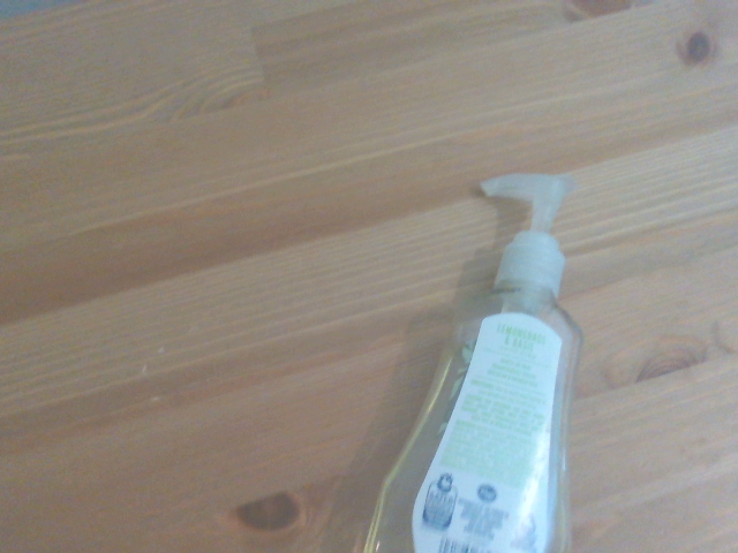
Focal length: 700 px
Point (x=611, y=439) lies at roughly 28.7 cm from the camera.
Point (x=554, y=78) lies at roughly 35.5 cm from the camera.
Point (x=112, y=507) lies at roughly 27.7 cm from the camera.
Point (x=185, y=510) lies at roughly 27.7 cm from the camera.
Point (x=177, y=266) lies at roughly 31.2 cm from the camera.
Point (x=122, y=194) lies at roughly 32.4 cm from the camera.
